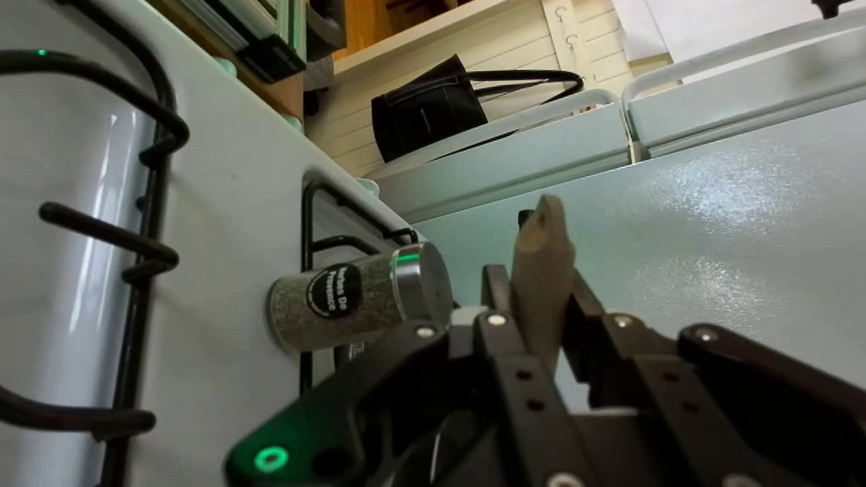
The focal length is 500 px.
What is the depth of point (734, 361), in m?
0.11
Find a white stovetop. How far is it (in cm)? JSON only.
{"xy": [220, 377], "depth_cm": 22.2}
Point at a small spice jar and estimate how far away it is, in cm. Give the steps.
Pixel: (338, 303)
Endpoints: (267, 319), (448, 279)
Size in the image = sqrt((448 - 267)^2 + (319 - 279)^2) = 185 px
Physical size ≈ 9.5 cm
Distance from the camera = focal length * physical size / size in the image = 500 * 9.5 / 185 = 25.7 cm
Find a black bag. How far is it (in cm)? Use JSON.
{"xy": [425, 110], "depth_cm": 153.4}
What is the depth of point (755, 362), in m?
0.11
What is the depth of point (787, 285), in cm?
49.3
